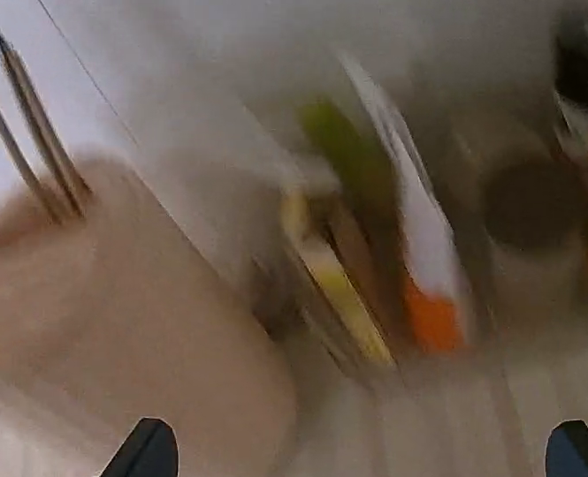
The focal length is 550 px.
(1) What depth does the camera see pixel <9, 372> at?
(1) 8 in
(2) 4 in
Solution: 1
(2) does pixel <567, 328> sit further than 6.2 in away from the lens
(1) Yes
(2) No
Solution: 1
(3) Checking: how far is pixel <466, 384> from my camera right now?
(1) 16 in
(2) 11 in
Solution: 2
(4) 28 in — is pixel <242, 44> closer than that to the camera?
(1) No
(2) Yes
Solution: 2
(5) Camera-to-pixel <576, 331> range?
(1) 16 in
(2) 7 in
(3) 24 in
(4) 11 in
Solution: 4
